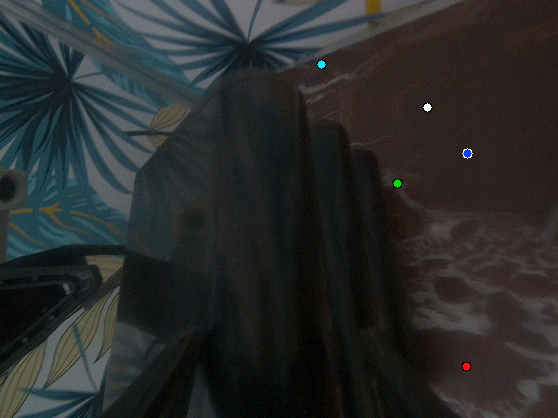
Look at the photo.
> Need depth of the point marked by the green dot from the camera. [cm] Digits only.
24
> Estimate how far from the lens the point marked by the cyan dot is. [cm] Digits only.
34
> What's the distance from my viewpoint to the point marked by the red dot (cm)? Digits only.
18
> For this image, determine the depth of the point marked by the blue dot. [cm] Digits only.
20
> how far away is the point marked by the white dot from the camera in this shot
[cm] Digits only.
23
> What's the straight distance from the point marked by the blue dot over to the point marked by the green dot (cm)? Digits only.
6
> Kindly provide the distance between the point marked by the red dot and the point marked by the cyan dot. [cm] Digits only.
36
